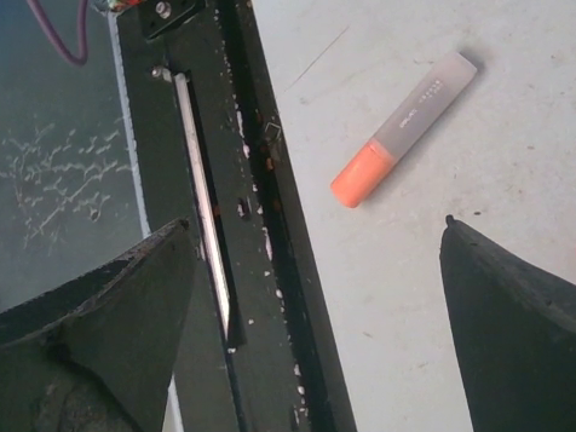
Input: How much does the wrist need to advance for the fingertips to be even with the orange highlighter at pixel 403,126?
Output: 14.3 centimeters
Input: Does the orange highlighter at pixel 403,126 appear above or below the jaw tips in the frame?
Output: above
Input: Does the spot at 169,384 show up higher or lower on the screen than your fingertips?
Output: lower
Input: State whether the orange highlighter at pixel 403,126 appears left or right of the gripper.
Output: right
